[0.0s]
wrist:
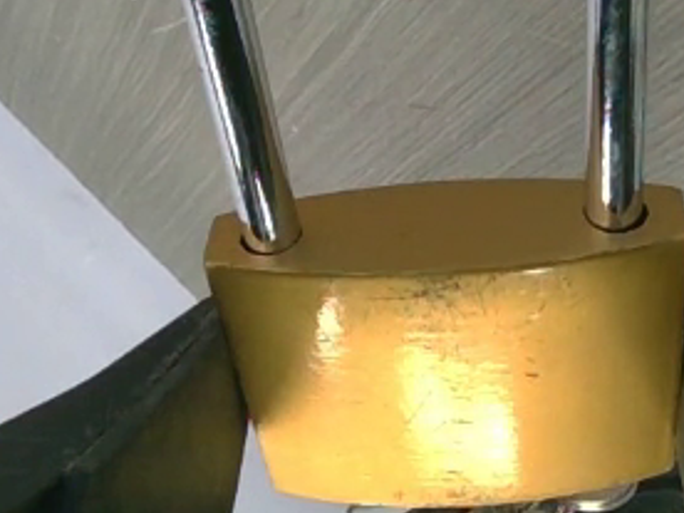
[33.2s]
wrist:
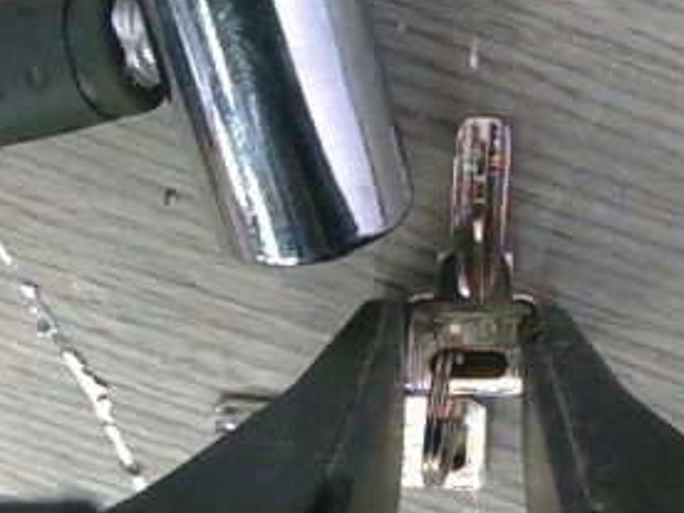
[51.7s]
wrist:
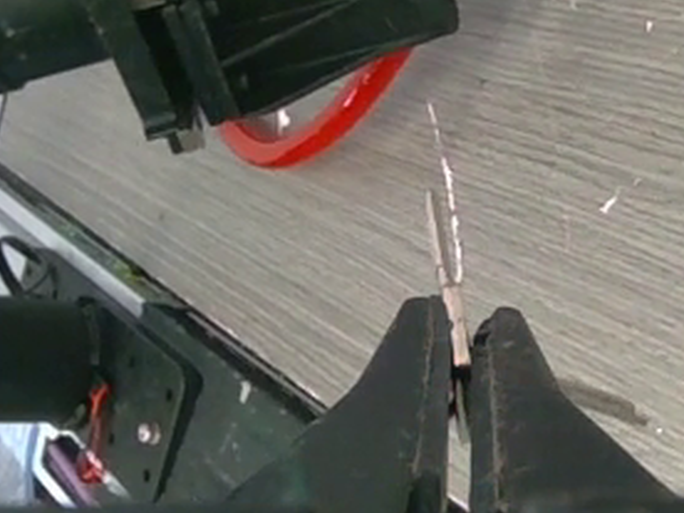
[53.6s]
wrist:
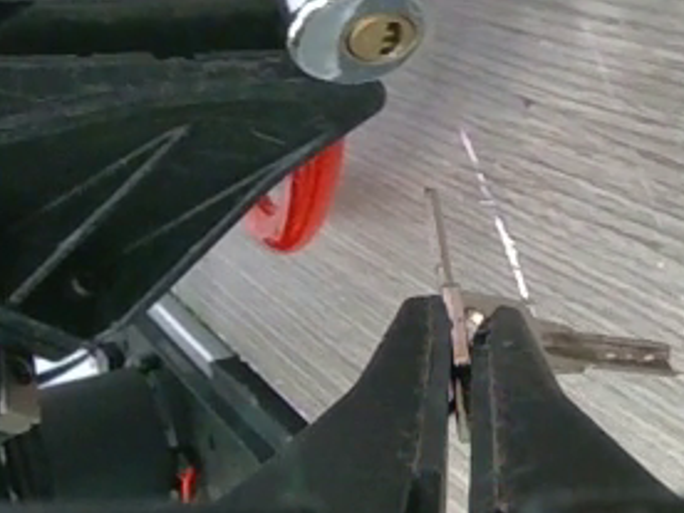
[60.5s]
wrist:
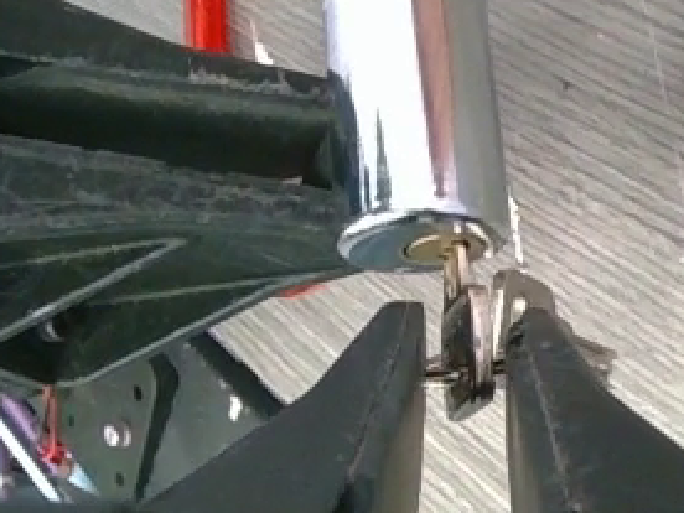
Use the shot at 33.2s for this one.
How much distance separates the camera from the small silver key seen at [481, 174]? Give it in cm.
Roughly 13.7 centimeters.

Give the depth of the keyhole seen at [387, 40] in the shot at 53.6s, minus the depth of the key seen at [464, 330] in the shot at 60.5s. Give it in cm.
2.8 centimeters.

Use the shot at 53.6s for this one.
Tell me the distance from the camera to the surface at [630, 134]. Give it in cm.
Roughly 21.5 centimeters.

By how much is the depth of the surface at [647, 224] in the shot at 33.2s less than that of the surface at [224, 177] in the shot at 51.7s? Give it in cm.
37.4 centimeters.

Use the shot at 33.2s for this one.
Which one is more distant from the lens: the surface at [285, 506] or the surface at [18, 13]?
The surface at [18, 13].

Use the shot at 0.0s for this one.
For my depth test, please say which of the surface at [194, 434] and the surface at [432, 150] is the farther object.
The surface at [432, 150].

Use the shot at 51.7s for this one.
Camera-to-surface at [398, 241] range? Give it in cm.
Roughly 41.0 centimeters.

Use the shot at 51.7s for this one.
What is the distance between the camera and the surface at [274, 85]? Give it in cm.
Roughly 34.0 centimeters.

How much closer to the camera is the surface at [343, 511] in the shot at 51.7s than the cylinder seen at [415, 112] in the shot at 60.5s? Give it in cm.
6.4 centimeters.

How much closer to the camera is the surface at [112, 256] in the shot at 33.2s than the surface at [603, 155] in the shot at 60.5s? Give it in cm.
9.7 centimeters.

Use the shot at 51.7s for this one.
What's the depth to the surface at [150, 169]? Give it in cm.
Roughly 57.1 centimeters.

